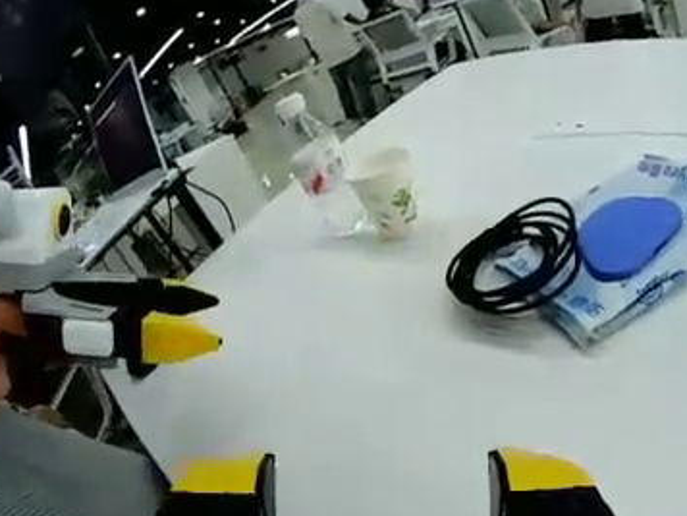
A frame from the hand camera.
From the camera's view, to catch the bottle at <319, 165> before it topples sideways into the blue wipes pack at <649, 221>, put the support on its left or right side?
right
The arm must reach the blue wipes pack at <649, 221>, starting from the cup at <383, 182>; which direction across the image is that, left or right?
right
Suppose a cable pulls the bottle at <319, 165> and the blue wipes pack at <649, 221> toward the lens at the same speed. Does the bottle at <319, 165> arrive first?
no
